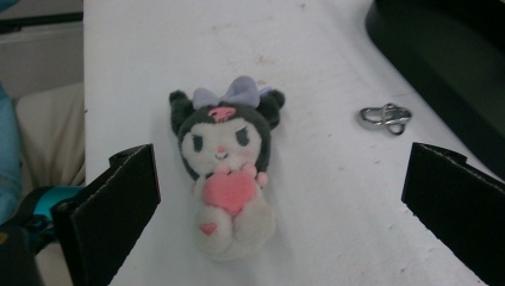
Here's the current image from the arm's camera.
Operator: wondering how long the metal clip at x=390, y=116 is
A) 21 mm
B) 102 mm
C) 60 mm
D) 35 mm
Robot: D) 35 mm
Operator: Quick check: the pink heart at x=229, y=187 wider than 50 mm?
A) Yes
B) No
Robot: B) No
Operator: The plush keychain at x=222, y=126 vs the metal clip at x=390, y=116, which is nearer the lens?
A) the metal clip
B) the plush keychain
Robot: B) the plush keychain
